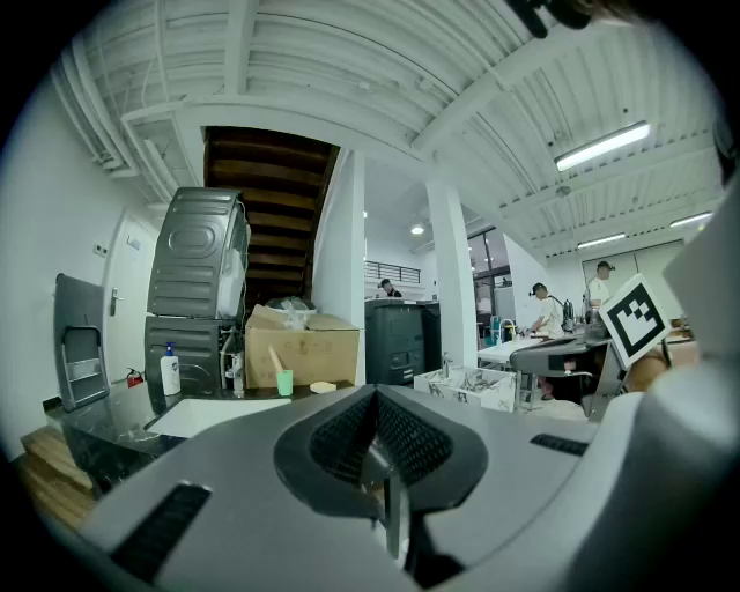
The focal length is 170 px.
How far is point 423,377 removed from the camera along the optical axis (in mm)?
1004

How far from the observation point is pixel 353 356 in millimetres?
868

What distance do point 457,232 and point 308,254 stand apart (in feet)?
5.97

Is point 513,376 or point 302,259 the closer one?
point 513,376

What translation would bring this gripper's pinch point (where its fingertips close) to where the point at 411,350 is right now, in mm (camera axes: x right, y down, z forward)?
(302, 388, 1288)

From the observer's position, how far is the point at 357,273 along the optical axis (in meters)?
1.17

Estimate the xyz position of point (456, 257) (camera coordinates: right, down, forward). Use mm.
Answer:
(694, -340, 1376)

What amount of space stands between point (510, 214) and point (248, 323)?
3545 millimetres

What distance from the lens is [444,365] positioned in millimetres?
1049

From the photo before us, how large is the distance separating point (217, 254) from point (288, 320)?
23.92 inches

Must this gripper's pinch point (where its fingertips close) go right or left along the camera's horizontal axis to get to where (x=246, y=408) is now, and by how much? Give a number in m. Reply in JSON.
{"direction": "left", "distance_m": 0.471}

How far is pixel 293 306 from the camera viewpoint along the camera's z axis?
0.91m

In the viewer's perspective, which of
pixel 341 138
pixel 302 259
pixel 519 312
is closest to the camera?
pixel 341 138

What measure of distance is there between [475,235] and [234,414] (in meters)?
7.54

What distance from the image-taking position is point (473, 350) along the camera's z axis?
1.31 meters

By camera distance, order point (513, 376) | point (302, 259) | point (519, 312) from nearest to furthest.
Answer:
point (513, 376) < point (302, 259) < point (519, 312)

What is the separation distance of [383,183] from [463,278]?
3800mm

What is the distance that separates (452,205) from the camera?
147.5cm

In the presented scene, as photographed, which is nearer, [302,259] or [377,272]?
[302,259]

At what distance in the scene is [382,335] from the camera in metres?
1.32

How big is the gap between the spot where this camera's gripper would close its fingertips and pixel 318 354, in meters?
0.74

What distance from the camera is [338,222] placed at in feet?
5.15

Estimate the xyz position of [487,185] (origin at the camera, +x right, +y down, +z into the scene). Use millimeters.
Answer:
(1525, -1507, 1873)

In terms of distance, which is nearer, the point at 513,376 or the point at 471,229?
the point at 513,376

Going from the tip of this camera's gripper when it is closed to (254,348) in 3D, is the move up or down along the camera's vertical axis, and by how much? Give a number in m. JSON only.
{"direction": "down", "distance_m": 0.167}

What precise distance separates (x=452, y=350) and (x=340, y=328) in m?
1.01

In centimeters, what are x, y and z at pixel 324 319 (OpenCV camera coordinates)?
(-30.9, 13.9, 107.4)
